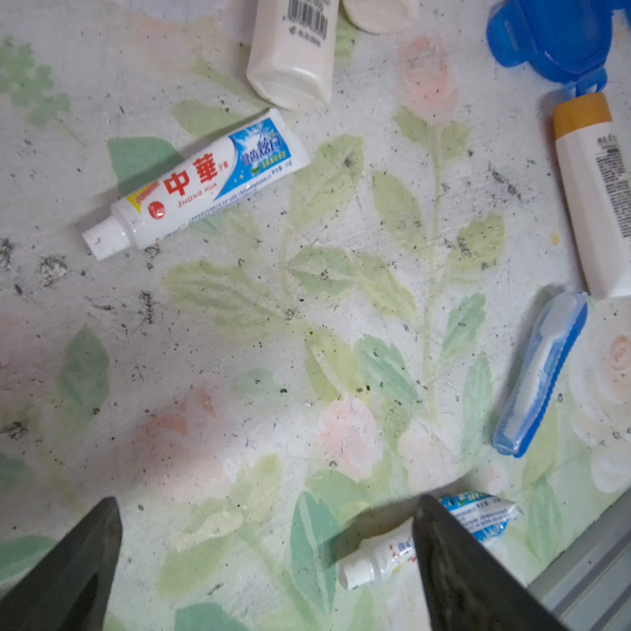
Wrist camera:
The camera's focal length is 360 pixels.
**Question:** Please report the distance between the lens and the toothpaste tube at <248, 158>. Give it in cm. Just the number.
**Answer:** 15.6

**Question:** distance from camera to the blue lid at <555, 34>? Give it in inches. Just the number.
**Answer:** 9.2

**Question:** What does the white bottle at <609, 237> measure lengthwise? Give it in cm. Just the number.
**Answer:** 11.6

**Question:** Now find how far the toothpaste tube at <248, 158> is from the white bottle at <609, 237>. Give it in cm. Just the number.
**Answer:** 22.5

